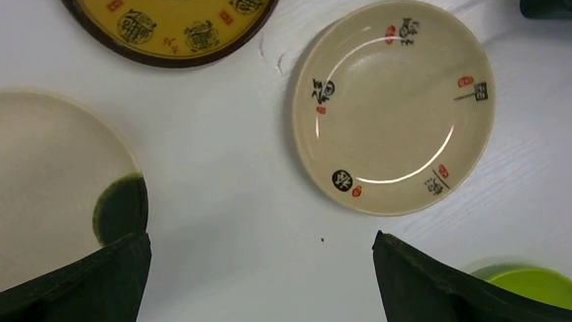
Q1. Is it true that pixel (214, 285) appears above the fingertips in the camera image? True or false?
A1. false

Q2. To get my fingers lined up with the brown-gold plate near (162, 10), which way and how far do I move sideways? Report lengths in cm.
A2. left by 6.8 centimeters

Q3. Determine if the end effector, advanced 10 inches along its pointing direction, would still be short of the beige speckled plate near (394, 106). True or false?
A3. false

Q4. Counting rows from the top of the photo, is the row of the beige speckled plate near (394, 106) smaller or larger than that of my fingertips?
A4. smaller

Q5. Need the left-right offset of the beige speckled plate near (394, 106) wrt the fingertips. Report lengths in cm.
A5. right by 9.5 centimeters

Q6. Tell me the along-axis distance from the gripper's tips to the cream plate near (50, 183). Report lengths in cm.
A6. 10.2 centimeters

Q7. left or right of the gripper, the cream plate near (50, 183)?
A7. left

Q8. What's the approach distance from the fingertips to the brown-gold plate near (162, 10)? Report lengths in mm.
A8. 176 millimeters

